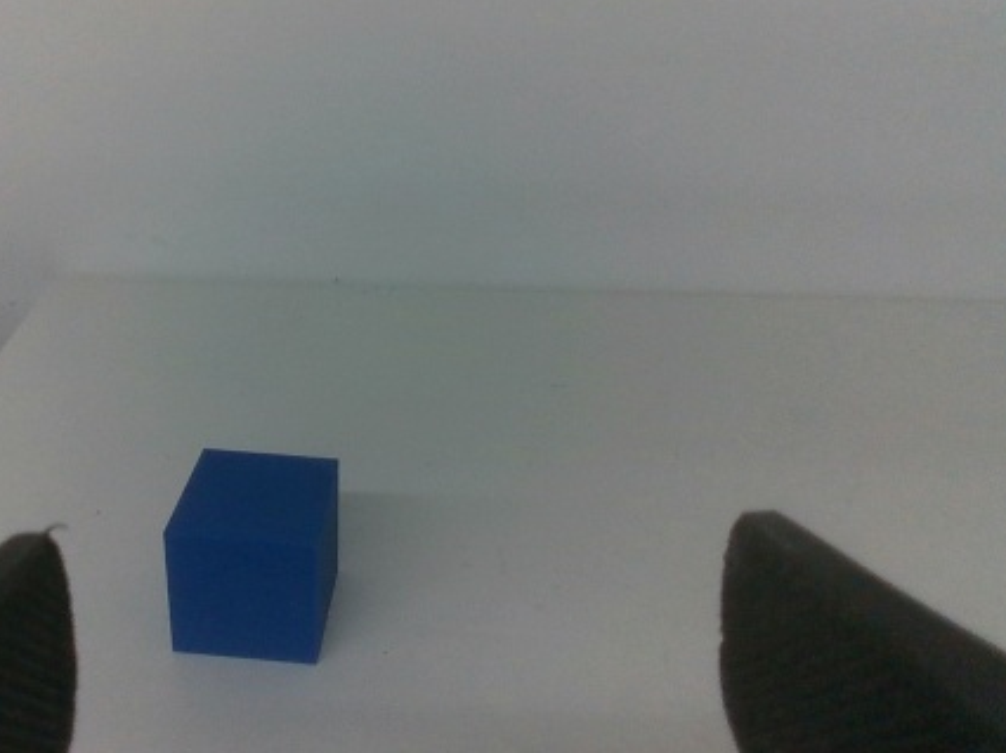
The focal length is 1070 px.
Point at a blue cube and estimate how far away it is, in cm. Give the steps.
Position in the image: (253, 553)
Endpoints: (241, 658), (258, 453)
Span in the image = sqrt((258 - 241)**2 + (658 - 453)**2) = 206 px
Actual span ~ 7.0 cm
Depth = focal length * actual span / span in the image = 1070 * 7.0 / 206 = 36.4 cm
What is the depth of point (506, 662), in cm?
36.6
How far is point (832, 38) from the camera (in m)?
0.572
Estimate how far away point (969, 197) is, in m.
0.607
